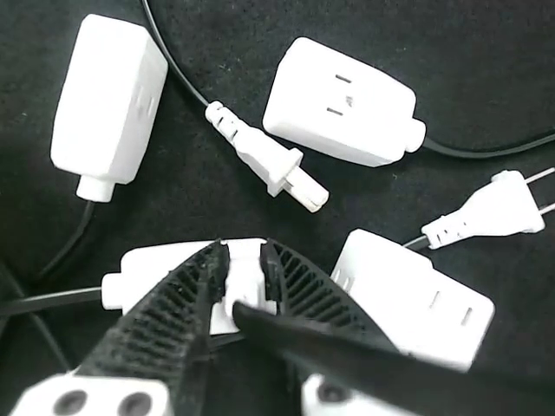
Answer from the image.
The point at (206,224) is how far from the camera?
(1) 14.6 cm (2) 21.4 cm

(1)

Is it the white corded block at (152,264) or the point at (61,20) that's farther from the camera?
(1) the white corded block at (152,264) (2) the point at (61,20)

(2)

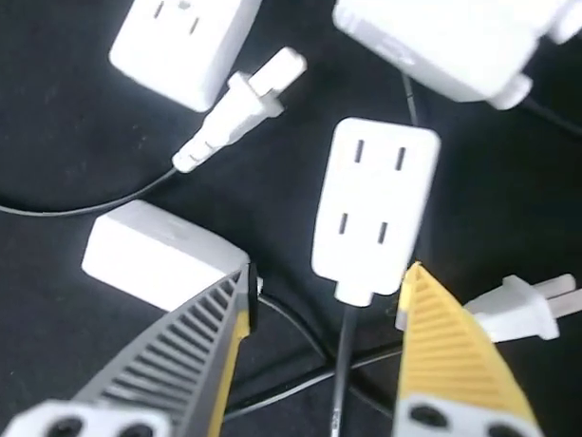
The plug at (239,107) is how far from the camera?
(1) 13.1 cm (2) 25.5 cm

(1)

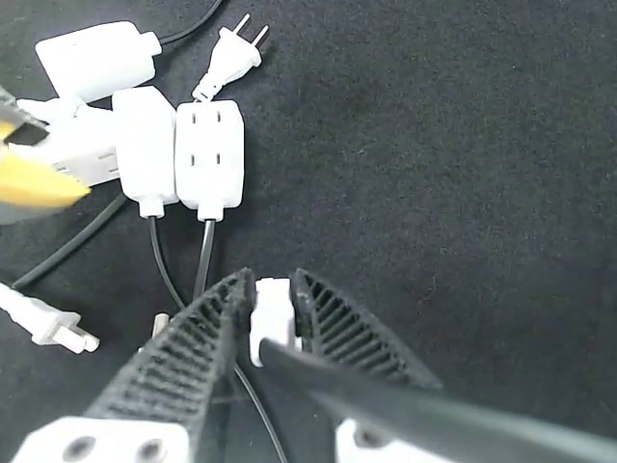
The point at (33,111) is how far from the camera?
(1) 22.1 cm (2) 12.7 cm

(1)

